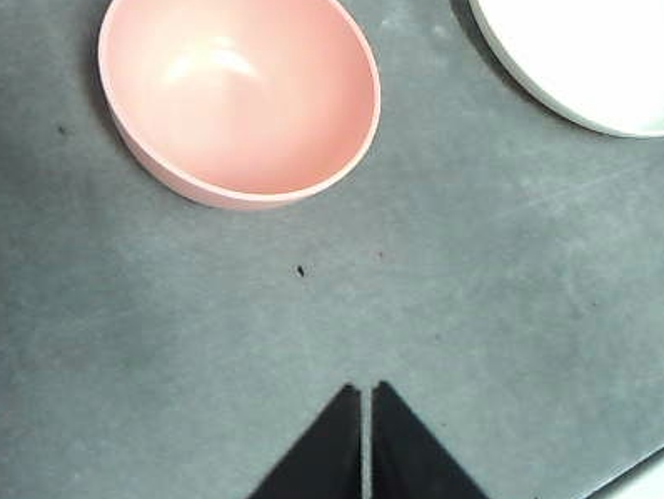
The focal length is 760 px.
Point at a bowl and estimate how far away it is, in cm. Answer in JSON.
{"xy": [239, 72], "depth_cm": 37.1}
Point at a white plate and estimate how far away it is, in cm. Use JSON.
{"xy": [598, 2], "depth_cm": 49.6}
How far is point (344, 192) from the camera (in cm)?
38.3
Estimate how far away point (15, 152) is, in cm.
32.6
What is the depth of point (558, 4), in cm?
48.2
